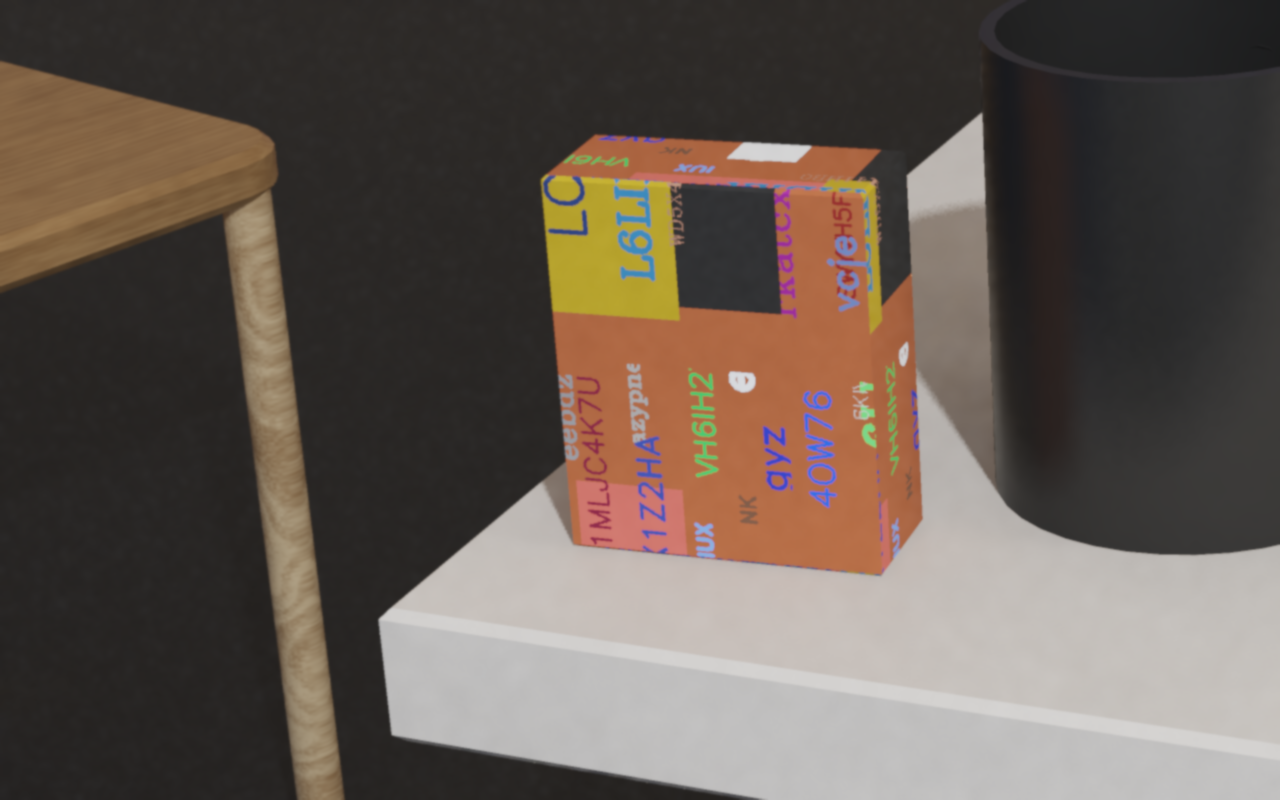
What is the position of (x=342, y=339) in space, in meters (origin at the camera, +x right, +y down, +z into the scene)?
(-0.254, -0.052, 2.870)

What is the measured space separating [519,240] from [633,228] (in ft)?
7.931

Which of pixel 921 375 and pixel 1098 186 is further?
pixel 921 375

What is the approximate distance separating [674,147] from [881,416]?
6.9cm

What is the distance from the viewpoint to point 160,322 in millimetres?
2942

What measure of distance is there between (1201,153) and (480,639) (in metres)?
0.169

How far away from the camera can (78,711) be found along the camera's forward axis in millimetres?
2257

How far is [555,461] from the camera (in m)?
2.591

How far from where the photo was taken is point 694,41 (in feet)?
11.910

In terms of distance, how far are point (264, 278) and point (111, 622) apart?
57.1 centimetres

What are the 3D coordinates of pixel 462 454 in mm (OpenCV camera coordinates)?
(-138, 42, 2618)

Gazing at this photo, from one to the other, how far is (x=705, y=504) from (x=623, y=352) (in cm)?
3.5

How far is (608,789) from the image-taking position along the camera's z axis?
2.103 meters

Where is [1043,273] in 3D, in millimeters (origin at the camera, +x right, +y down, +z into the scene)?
(79, -25, 662)

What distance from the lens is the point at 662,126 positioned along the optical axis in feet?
11.020

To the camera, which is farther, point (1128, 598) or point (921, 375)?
point (921, 375)

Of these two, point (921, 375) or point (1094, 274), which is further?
point (921, 375)

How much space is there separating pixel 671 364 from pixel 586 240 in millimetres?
30

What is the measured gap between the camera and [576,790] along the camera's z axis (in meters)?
2.105

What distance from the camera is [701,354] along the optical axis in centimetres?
66.6

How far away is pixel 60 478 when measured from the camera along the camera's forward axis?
263.3 centimetres
